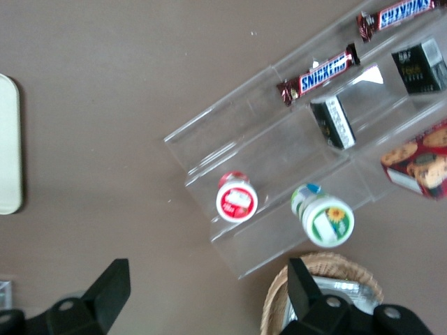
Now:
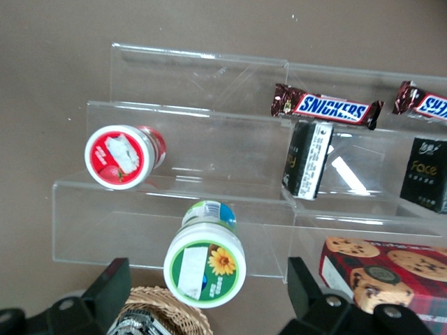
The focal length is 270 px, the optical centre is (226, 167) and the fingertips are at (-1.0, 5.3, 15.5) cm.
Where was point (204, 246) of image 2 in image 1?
[321, 213]
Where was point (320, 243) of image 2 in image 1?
[378, 163]
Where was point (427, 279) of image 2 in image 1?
out of view
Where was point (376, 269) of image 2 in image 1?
[420, 159]
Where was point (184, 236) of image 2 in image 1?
[308, 216]
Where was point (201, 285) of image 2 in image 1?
[334, 232]
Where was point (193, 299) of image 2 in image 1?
[334, 241]
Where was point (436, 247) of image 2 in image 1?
out of view
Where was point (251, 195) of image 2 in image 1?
[317, 167]
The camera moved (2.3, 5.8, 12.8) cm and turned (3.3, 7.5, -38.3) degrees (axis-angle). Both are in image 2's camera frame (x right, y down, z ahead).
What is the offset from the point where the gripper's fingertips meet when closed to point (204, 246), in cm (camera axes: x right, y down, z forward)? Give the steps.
Match in image 1: (321, 213)
Lens distortion: small
Corrected for the turn = (321, 213) rotated by (-3.3, -7.5, 38.3) degrees = (234, 264)
Parallax in x = 234 - 204 = 30 px
Pixels from centre = 234 - 226 = 8 px
Depth = (focal length * move right - pixels from centre * move ahead) / parallax = (270 * 2.3 - 8 * 12.8) / 30 = (621 - 102.4) / 30 = 518.6 / 30 = 17.3 cm
Right of the camera = (x - centre x) * depth / focal length = (204 - 226) * 17.3 / 270 = -1.4 cm
Down from the camera = (y - centre y) * depth / focal length = (246 - 167) * 17.3 / 270 = 5.1 cm
Offset = (right, down, depth) - fingertips = (-1.4, 5.1, 17.3) - (-1.0, 5.3, 15.5) = (-0.4, -0.2, 1.8) cm
Is that point where the fingertips would close? no
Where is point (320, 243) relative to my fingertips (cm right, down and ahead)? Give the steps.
Match in image 1: (378, 163)
Lens distortion: small
Corrected for the turn = (378, 163) rotated by (-3.3, -7.5, 38.3) degrees = (305, 257)
Parallax in x = 305 - 320 = -15 px
Pixels from centre = 305 - 226 = 79 px
Depth = (focal length * move right - pixels from centre * move ahead) / parallax = (270 * 2.3 - 79 * 12.8) / (-15) = (621 - 1011.2) / (-15) = -390.2 / (-15) = 26.0 cm
Right of the camera = (x - centre x) * depth / focal length = (320 - 226) * 26.0 / 270 = 9.1 cm
Down from the camera = (y - centre y) * depth / focal length = (243 - 167) * 26.0 / 270 = 7.3 cm
Offset = (right, down, depth) - fingertips = (9.1, 7.3, 26.0) - (-1.0, 5.3, 15.5) = (10.1, 2.0, 10.5) cm
Is that point where the fingertips would close? no
